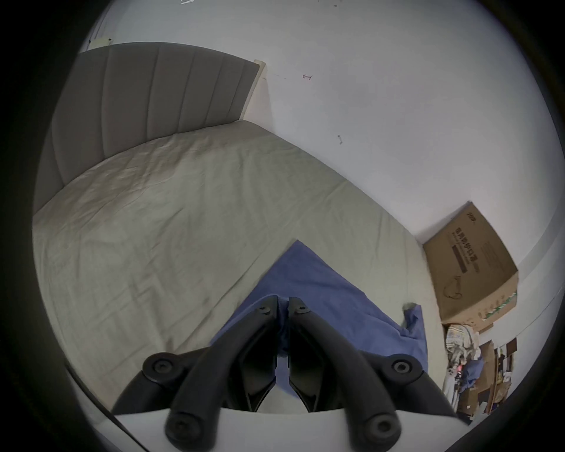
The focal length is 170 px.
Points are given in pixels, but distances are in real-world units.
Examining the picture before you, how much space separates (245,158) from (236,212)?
0.275 metres

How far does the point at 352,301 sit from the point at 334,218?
11.28 inches

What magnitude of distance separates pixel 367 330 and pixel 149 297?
0.443m

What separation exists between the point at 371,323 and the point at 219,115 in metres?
1.003

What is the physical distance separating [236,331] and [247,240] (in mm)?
283

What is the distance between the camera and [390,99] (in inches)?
22.04

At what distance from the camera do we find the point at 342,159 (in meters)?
0.857

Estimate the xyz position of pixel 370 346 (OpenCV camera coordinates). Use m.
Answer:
(0.202, 0.276, 0.283)

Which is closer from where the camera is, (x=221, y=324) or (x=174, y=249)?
(x=221, y=324)

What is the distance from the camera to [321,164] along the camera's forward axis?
85.9cm

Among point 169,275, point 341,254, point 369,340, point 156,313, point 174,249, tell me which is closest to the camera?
point 156,313

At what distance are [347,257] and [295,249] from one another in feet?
0.579

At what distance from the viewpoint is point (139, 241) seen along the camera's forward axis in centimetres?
23.3

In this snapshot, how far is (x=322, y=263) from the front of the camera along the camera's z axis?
39.3 centimetres

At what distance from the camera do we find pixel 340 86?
620 mm

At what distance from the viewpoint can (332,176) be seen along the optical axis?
80.4 cm

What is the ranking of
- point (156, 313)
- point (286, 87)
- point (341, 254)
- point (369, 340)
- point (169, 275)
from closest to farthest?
point (156, 313), point (169, 275), point (369, 340), point (341, 254), point (286, 87)

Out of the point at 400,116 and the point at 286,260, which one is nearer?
the point at 286,260

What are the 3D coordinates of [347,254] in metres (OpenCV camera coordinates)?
(0.188, 0.082, 0.461)

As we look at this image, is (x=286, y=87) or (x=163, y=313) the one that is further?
(x=286, y=87)

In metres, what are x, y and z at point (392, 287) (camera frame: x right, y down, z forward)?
(0.369, 0.206, 0.462)

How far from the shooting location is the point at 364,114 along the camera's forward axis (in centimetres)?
66.9

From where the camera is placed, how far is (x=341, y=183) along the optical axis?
802mm
